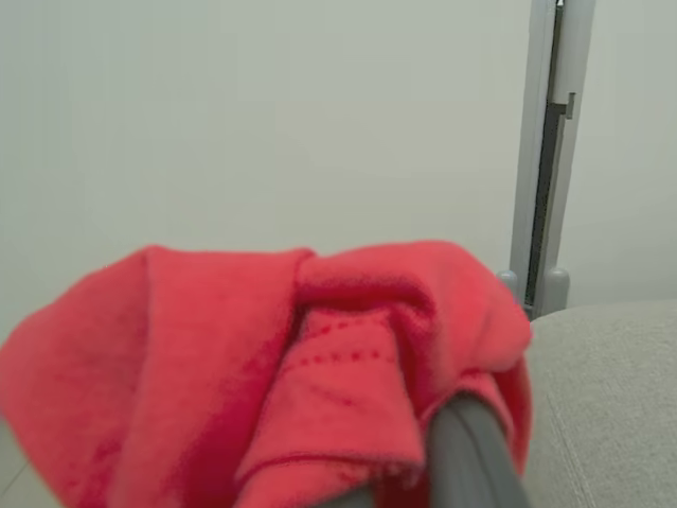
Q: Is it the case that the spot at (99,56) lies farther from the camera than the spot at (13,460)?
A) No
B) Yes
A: A
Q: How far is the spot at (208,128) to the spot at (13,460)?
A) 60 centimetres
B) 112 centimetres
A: A
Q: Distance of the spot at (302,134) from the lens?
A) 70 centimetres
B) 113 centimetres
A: A
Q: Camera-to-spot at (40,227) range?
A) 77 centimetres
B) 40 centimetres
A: A
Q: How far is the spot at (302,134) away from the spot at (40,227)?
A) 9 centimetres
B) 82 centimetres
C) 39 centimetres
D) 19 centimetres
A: C
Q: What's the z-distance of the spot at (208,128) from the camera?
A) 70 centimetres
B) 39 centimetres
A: A
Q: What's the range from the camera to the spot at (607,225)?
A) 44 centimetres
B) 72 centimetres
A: B
